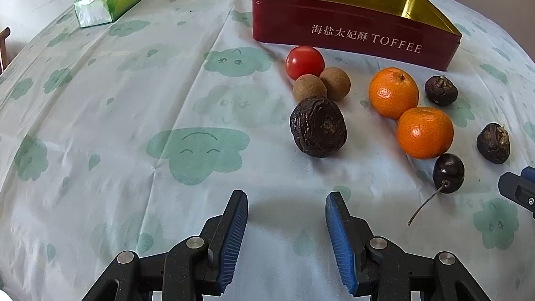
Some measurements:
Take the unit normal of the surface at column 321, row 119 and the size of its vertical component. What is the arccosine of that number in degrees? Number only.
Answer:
40
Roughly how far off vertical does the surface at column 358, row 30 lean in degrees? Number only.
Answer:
1
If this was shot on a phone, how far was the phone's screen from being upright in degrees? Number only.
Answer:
57
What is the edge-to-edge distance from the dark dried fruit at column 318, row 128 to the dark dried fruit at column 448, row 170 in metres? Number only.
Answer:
0.06
